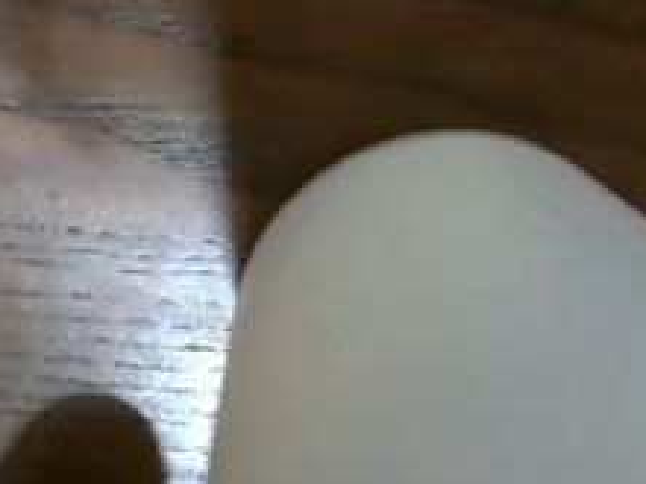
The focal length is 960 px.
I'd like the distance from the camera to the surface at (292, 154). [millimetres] 132 millimetres.
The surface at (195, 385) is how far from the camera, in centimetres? 14.9 centimetres.
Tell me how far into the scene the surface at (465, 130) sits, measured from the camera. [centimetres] 13.3 centimetres.
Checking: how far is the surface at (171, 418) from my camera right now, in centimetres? 15.1 centimetres.
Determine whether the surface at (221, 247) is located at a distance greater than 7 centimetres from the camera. Yes.
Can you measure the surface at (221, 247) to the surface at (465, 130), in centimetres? 3.8 centimetres.
